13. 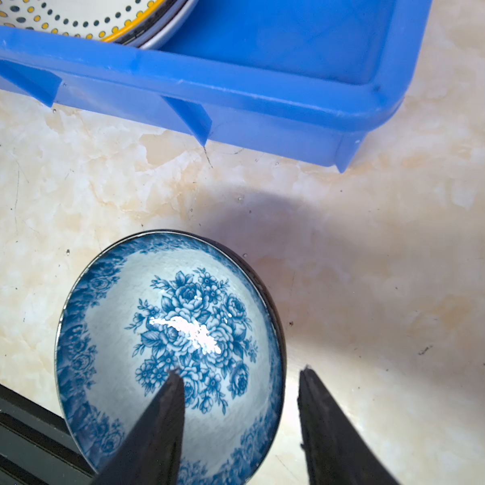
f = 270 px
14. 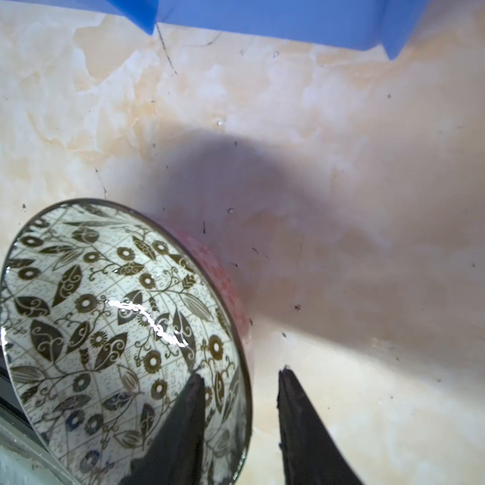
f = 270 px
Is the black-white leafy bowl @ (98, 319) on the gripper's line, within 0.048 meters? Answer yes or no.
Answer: No
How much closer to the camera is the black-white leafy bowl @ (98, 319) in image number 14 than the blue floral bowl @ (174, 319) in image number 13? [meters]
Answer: 0.026 meters
